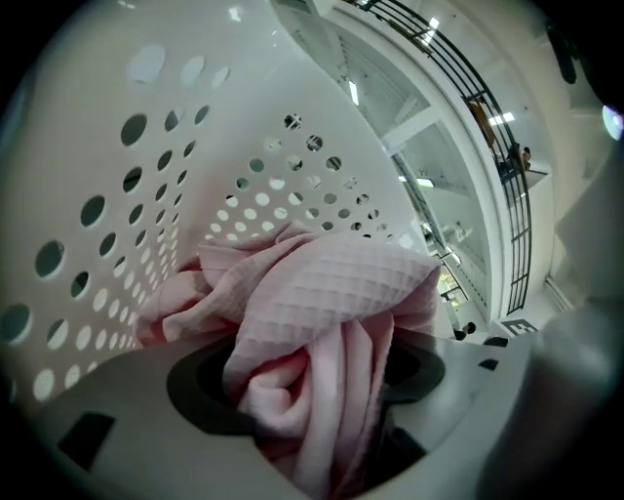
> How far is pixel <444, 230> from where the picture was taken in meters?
2.09 metres
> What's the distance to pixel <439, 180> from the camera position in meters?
2.72 metres
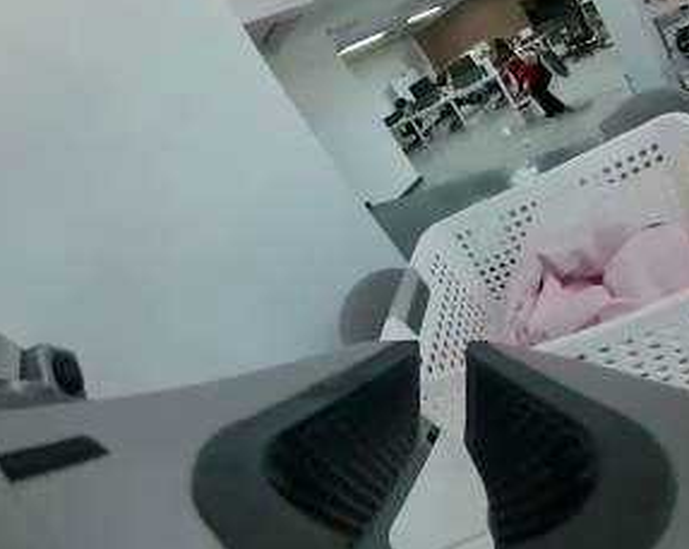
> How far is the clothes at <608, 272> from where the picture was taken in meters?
0.30 metres
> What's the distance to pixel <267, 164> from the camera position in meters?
1.36 metres
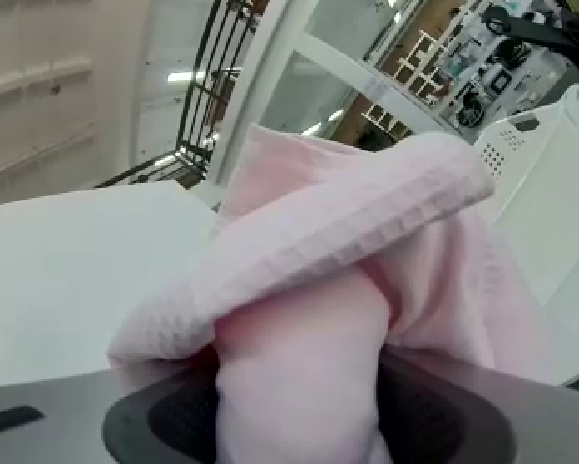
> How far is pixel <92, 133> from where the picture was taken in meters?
4.93 metres
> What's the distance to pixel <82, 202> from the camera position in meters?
1.24 metres
